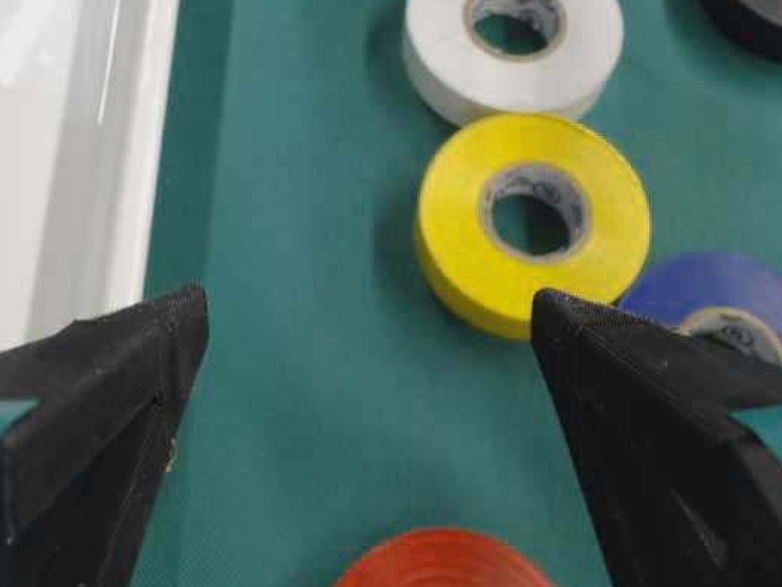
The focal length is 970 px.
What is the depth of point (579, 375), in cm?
14.2
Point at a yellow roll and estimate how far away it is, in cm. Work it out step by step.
Location: (547, 158)
Edges: (421, 267), (635, 171)
Span in the image = sqrt((635 - 421)^2 + (267 - 171)^2) = 235 px
Real span ≈ 7.7 cm
Distance = focal length * real span / span in the image = 970 * 7.7 / 235 = 31.8 cm
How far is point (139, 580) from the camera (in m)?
0.27
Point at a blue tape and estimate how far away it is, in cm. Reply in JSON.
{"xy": [692, 283], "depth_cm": 30.1}
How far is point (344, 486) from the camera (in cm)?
28.8
